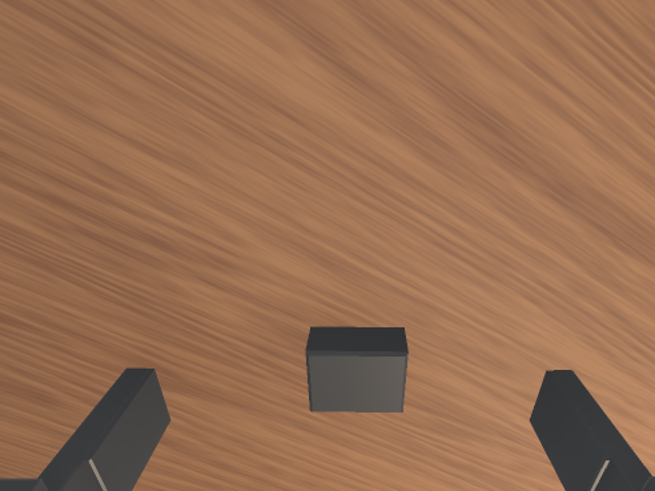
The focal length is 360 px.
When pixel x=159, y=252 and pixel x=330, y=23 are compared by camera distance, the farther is pixel x=159, y=252.
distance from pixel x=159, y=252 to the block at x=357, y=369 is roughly six centimetres
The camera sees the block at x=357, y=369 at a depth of nine centimetres.
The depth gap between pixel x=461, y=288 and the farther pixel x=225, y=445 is three centimetres.
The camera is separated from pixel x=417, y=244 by nine centimetres.
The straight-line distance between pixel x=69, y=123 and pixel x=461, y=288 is ten centimetres.
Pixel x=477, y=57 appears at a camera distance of seven centimetres.
